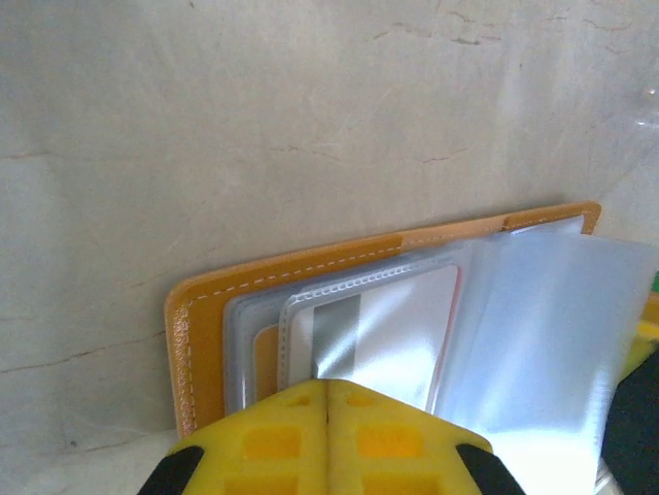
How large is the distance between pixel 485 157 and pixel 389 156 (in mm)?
37

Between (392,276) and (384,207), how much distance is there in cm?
1.7

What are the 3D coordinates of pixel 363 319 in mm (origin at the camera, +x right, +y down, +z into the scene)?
(10, 17, 97)

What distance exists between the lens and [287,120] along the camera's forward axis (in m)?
0.07

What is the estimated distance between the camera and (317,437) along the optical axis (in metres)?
0.07

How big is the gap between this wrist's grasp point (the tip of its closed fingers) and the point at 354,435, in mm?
27

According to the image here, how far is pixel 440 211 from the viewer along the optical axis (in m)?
0.11

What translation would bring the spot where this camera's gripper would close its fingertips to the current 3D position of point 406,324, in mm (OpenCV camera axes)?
(21, -15, 16)

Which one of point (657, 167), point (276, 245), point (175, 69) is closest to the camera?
point (175, 69)

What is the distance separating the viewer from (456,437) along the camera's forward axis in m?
0.06

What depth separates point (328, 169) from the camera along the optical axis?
84 mm

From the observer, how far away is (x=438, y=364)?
0.413 feet

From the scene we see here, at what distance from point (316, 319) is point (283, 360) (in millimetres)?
11

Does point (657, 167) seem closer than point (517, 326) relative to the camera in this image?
No

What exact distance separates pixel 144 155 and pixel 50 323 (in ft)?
0.10

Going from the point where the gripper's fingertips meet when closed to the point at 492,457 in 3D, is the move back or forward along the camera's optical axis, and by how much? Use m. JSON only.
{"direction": "back", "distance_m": 0.033}

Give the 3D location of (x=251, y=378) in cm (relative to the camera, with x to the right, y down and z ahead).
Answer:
(-1.5, 2.7, 8.4)

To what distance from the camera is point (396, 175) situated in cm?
9.6

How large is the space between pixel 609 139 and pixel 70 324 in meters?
0.18

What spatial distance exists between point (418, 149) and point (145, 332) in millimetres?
72

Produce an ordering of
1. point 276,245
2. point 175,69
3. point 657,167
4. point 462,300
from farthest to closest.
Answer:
point 657,167 > point 462,300 > point 276,245 > point 175,69

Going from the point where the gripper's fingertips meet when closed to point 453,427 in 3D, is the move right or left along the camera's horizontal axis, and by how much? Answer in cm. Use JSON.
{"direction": "right", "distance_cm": 2.1}

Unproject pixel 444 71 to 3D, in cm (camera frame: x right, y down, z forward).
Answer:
(2.8, -4.0, 9.2)

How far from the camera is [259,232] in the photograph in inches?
3.18

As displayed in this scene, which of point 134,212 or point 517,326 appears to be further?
point 517,326

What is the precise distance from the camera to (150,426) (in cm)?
8.4

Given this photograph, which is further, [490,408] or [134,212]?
[490,408]
